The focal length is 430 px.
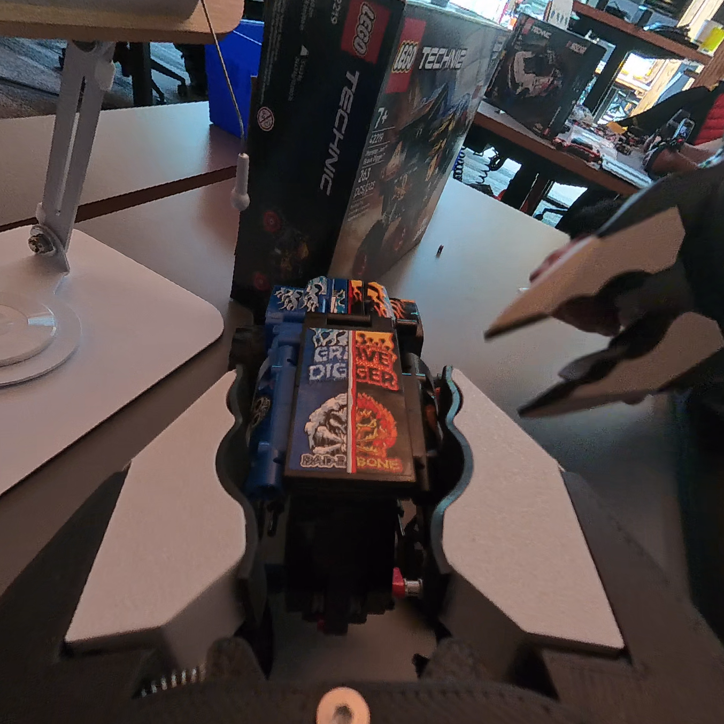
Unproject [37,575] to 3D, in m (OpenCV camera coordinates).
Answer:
(-0.052, 0.035, 0.063)

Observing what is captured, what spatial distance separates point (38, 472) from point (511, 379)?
33.1 centimetres

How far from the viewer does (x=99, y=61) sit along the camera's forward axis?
0.209 m

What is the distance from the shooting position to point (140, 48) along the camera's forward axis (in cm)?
212.6

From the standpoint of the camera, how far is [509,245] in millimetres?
602

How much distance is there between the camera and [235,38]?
521 millimetres

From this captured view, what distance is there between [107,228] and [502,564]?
0.387 metres

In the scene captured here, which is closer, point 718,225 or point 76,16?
point 76,16

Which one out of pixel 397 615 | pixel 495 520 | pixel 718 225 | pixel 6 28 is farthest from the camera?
pixel 718 225

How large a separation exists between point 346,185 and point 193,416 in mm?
194

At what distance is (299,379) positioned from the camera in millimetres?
124

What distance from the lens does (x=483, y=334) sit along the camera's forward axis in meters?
0.404

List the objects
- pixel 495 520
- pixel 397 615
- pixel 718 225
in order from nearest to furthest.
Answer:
pixel 495 520
pixel 397 615
pixel 718 225

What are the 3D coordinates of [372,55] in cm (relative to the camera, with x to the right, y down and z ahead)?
(0.5, -14.2, 22.7)

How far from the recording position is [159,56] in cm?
303.2

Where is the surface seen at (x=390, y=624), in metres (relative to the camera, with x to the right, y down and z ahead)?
(0.013, 0.122, 0.184)

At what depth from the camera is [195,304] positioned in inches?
12.22

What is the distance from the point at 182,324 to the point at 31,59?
330.8cm

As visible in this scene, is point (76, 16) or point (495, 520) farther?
point (76, 16)

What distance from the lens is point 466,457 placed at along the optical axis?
93 millimetres

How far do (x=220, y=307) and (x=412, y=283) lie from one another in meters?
0.198

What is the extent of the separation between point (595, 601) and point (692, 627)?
0.041ft
